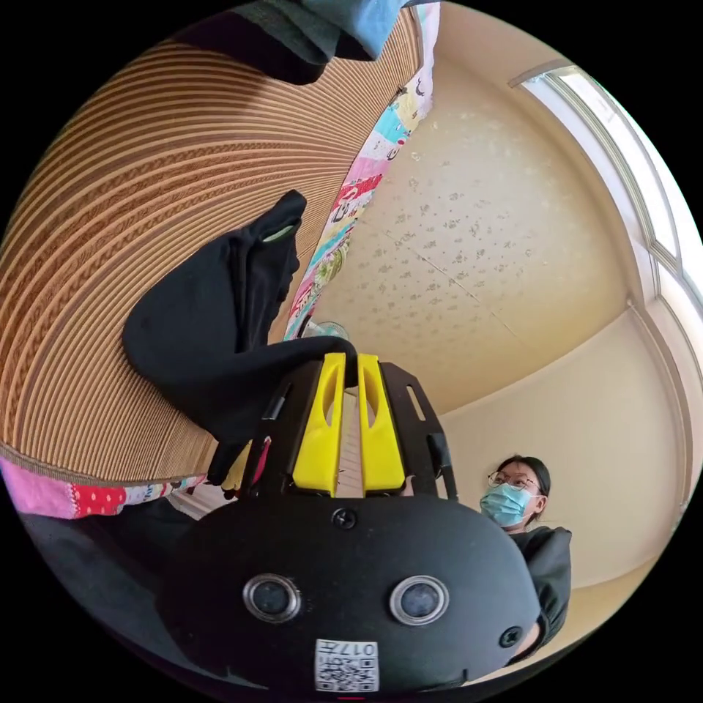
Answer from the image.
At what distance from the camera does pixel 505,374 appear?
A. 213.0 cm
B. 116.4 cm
A
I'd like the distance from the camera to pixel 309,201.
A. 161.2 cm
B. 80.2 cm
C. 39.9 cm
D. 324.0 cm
C
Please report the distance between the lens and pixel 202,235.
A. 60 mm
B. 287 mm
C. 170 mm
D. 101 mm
C
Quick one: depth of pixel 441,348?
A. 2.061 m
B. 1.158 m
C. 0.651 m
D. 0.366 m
A
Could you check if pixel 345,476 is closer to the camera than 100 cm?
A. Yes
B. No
B
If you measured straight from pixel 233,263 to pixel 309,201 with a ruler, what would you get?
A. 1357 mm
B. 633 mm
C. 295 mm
C
